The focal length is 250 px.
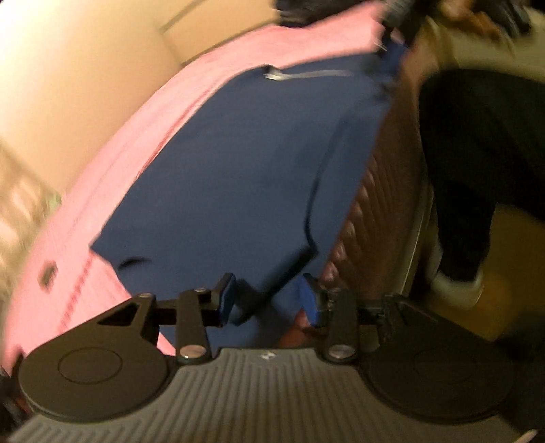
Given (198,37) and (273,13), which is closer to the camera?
(273,13)

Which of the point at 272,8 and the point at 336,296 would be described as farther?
the point at 272,8

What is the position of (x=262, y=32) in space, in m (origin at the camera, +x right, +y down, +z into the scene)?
(-0.020, -0.873, 0.960)

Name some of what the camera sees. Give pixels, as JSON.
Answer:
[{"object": "navy garment", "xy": [245, 170]}, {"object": "pink bed cover", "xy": [112, 190]}]

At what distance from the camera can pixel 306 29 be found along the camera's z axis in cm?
63.1

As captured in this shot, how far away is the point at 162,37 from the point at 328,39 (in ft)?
4.85

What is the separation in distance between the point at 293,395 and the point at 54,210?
163.1 cm

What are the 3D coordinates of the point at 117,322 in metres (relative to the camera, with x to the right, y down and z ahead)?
(-0.053, 0.037, 0.074)

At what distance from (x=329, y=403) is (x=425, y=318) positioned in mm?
53

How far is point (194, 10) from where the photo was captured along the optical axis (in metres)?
1.12

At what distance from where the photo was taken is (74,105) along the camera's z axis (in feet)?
3.54

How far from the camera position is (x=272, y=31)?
859 mm

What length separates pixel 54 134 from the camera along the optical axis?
1.03m

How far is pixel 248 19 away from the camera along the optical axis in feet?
3.47

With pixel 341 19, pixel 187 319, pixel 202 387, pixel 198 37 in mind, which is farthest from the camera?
pixel 198 37

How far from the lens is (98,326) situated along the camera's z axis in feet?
0.20

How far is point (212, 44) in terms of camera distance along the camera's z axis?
131.7 cm

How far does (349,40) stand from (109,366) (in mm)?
594
